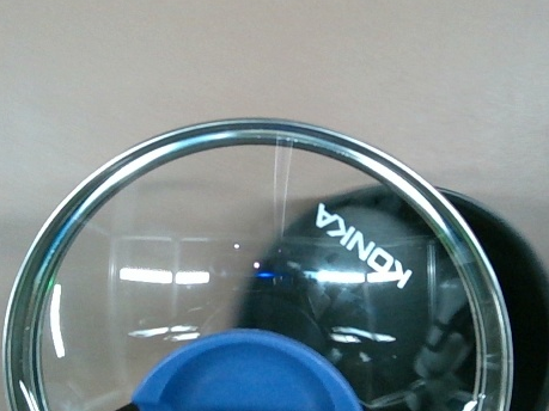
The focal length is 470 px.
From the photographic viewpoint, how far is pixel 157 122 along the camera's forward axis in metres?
0.31

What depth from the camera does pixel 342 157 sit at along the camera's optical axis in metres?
0.17

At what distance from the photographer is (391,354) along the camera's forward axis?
22.4 cm

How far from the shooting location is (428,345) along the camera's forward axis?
8.16 inches

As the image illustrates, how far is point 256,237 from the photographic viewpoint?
292mm

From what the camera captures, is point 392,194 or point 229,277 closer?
point 392,194

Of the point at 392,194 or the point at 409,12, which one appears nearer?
the point at 392,194

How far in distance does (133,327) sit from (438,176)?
216mm

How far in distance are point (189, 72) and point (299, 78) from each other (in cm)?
7.2

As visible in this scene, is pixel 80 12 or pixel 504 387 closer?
pixel 504 387

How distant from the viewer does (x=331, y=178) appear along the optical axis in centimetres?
28.8

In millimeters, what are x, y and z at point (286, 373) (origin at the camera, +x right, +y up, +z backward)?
(3, -46, -125)

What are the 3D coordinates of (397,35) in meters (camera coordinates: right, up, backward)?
(0.080, 0.110, -0.301)

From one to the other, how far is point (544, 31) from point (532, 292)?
0.17 m

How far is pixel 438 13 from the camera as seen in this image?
0.30 m

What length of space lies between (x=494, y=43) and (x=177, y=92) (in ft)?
0.68

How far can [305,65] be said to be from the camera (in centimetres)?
30.4

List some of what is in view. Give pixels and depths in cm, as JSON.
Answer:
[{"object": "lid", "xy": [187, 255], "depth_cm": 28.4}, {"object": "pot", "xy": [524, 305], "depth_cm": 28.3}]
